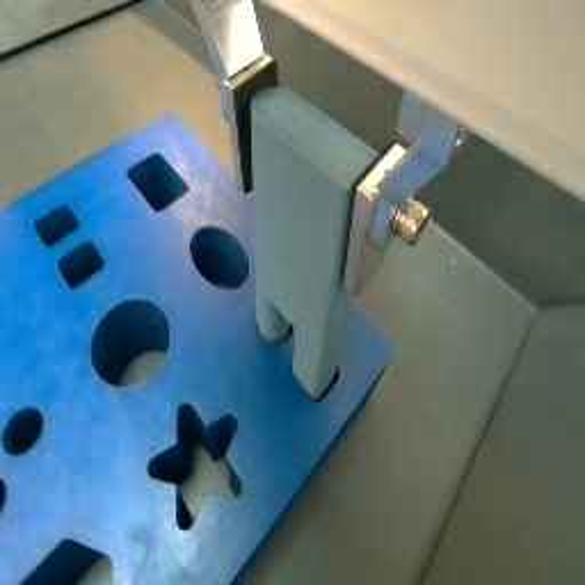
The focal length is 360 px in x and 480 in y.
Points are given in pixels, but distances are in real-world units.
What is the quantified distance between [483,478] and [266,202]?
20.1 cm

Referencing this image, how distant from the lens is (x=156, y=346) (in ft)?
0.821

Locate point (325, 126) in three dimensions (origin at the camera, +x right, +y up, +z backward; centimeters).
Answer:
(1.3, 4.2, -12.0)

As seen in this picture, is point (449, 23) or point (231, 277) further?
point (231, 277)

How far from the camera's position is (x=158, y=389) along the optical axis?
0.634 ft

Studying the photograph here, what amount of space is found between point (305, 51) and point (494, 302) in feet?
0.831

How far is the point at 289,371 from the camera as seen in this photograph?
0.674 feet

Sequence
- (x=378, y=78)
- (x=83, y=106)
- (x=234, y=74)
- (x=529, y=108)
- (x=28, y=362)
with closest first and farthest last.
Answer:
(x=529, y=108), (x=234, y=74), (x=28, y=362), (x=378, y=78), (x=83, y=106)

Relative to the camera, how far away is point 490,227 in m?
0.301

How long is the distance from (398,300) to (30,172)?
335 millimetres

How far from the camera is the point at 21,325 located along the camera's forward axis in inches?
7.94

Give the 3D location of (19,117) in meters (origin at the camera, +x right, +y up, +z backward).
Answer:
(-0.262, 0.129, -0.347)

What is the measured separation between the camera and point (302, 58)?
36.3cm

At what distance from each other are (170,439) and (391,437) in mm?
147

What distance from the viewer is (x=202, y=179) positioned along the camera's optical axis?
0.871ft

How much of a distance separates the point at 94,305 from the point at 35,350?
0.114 ft

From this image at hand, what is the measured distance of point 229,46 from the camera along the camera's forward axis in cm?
12.1

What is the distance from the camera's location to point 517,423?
0.794 ft

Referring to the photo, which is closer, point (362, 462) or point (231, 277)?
point (362, 462)

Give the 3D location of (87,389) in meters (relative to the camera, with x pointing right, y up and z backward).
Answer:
(-0.106, -0.039, -0.190)

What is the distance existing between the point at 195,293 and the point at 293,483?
0.103 meters

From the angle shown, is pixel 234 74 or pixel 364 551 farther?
pixel 364 551

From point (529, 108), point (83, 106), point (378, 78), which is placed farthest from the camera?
point (83, 106)
